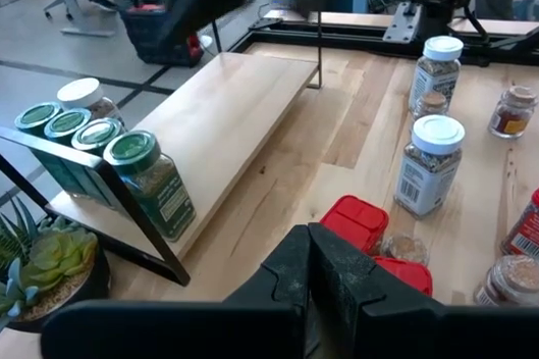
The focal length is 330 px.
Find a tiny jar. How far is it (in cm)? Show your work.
Pixel: (519, 101)
Edges: (502, 137), (525, 87)
Span in the image = √((525 − 502)² + (137 − 87)²) = 55 px
True span ≈ 6.6 cm
Distance = focal length × true span ÷ span in the image = 330 × 6.6 ÷ 55 = 39.6 cm
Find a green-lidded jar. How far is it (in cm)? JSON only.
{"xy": [145, 167], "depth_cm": 27.1}
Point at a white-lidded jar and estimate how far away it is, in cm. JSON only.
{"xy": [82, 92], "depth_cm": 33.9}
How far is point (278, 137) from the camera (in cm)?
50.0
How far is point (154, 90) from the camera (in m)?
2.530
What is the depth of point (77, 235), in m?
0.318
